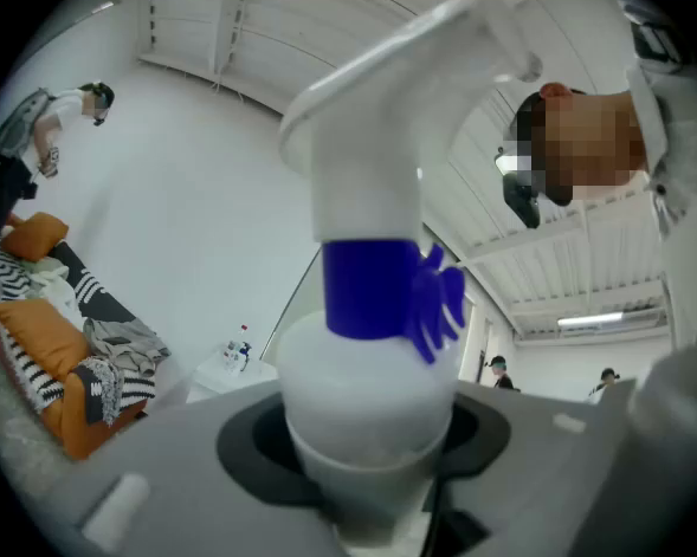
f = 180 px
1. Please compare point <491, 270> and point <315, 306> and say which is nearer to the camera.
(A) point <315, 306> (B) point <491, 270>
A
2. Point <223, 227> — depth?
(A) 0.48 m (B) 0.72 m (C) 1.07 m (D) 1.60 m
C
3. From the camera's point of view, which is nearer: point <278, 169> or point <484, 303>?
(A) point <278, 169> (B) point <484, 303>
A
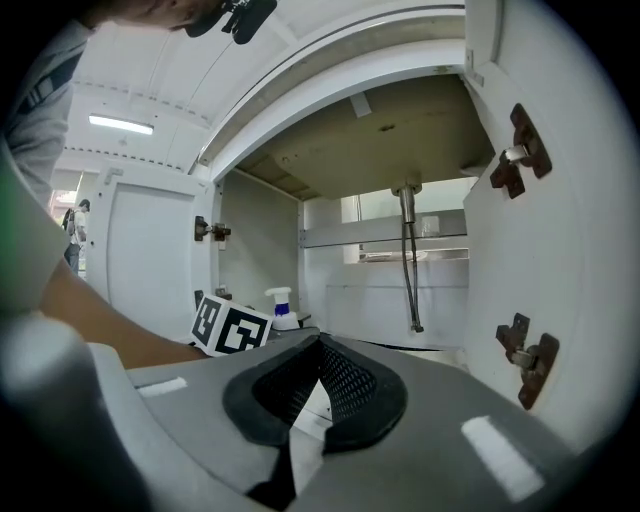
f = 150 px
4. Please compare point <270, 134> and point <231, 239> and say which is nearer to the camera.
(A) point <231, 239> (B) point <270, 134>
B
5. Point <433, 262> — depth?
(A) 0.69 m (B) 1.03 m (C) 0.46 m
C
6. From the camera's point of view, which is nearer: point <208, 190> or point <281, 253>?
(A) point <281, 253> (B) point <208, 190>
B
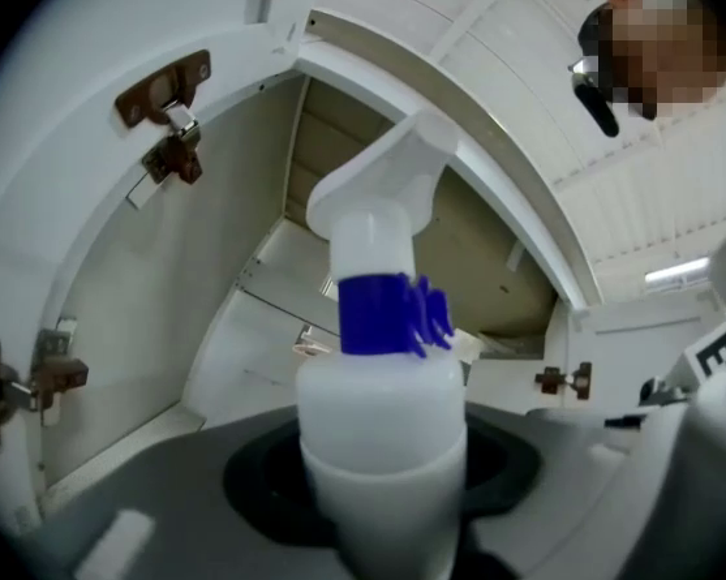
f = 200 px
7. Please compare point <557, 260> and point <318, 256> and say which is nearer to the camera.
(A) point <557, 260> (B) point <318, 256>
A
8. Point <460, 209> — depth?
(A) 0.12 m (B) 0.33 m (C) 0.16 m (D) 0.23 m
D
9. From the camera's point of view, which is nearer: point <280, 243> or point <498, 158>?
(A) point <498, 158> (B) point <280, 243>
A
